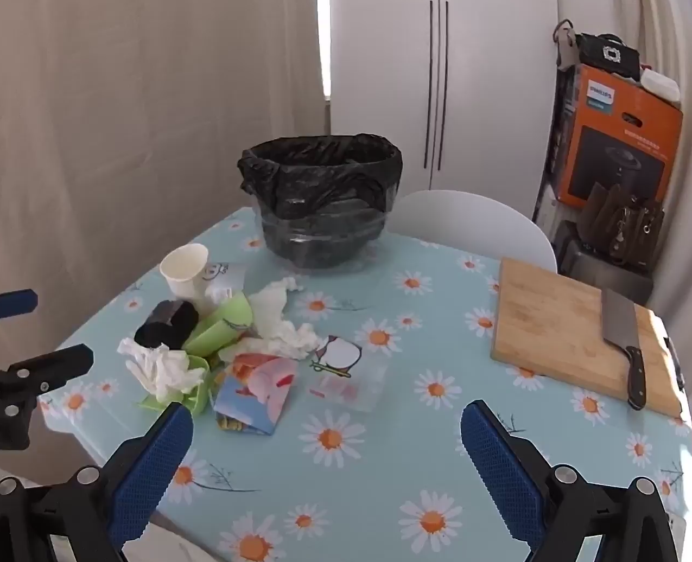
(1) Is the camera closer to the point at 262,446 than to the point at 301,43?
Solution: Yes
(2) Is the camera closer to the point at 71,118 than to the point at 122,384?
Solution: No
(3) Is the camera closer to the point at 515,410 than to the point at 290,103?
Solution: Yes
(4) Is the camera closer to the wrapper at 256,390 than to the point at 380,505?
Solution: No
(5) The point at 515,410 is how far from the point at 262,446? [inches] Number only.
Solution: 11.2
